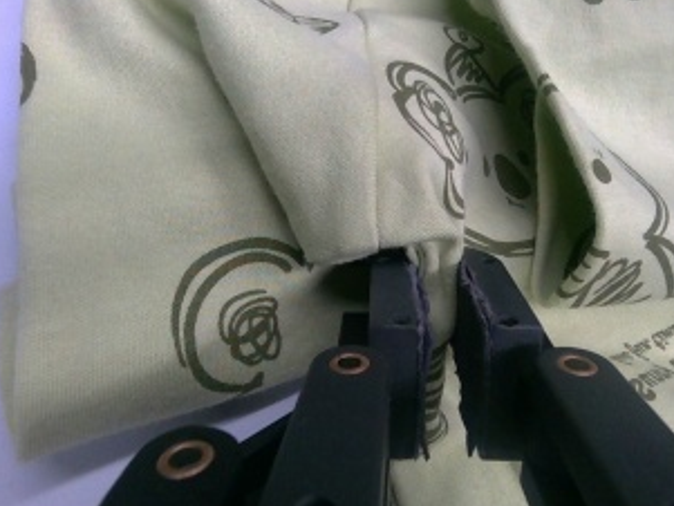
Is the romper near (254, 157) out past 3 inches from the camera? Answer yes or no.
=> Yes
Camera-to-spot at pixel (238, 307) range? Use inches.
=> The spot at pixel (238, 307) has a depth from the camera of 3.4 inches.
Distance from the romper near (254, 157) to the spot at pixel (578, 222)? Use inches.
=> A straight line from the spot at pixel (578, 222) to the romper near (254, 157) would be 3.0 inches long.
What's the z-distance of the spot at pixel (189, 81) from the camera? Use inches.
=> From the lens, the spot at pixel (189, 81) is about 4.0 inches away.
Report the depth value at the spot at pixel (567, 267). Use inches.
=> From the look of it, the spot at pixel (567, 267) is 4.5 inches from the camera.
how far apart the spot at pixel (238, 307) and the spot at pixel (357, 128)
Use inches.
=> The spot at pixel (238, 307) and the spot at pixel (357, 128) sit about 1.5 inches from each other.
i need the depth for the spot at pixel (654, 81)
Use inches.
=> The spot at pixel (654, 81) appears at a camera distance of 4.7 inches.
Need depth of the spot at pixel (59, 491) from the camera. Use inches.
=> From the viewpoint of this photo, the spot at pixel (59, 491) is 3.1 inches away.
